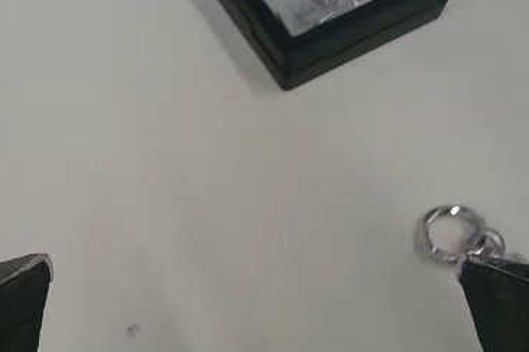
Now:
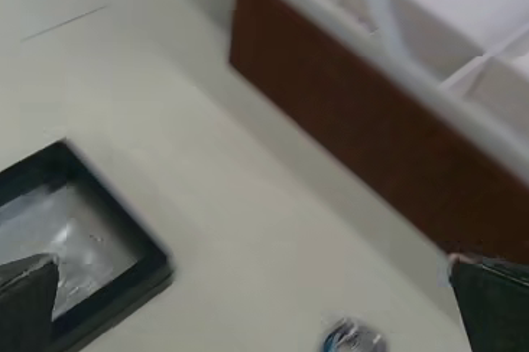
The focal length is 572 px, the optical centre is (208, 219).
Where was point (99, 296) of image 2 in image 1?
[380, 2]
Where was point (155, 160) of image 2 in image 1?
out of view
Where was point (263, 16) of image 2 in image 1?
out of view
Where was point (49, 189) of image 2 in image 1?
out of view
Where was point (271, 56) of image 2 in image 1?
out of view
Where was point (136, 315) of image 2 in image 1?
[401, 42]
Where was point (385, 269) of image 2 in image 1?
out of view
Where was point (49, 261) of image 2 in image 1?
on the gripper
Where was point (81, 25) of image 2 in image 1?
out of view
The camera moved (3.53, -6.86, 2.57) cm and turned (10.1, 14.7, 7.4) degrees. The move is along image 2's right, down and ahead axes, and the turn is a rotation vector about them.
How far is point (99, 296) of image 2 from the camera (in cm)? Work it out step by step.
Same point in image 1: (380, 2)
Lens distortion: small
Corrected for the turn = (380, 2) rotated by (-10.1, -14.7, -7.4) degrees = (203, 108)
Shift in y = 108 - 296 = -188 px
Pixels from centre = 108 - 219 = -111 px
Depth = (focal length * move down - pixels from centre * move ahead) / shift = (572 * (-6.86) - (-111) * 2.57) / (-188) = (-3923.92 - (-285.27)) / (-188) = -3638.65 / (-188) = 19.4 cm
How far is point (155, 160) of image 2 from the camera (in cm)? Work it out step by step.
Same point in image 1: out of view, so can't triangulate
Estimated depth ≈ 25.3 cm
